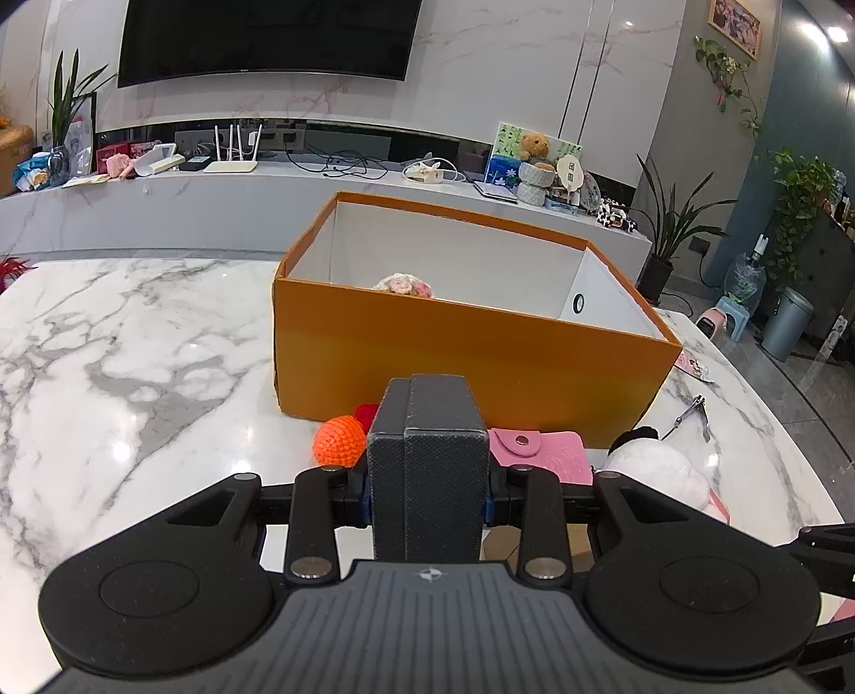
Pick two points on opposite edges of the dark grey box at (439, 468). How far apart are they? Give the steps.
Actual size ≈ 3.1 cm
Endpoints: (366, 467), (488, 470)
Size in the image = sqrt((488 - 366)^2 + (470 - 467)^2) = 122 px
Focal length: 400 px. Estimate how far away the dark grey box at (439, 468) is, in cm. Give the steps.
Depth = focal length * actual size / size in the image = 400 * 3.1 / 122 = 10.2 cm
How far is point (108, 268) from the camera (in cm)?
40.9
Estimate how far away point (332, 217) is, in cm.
38.9
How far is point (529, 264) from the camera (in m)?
0.446
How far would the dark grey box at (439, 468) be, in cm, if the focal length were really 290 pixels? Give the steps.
Depth = focal length * actual size / size in the image = 290 * 3.1 / 122 = 7.4 cm
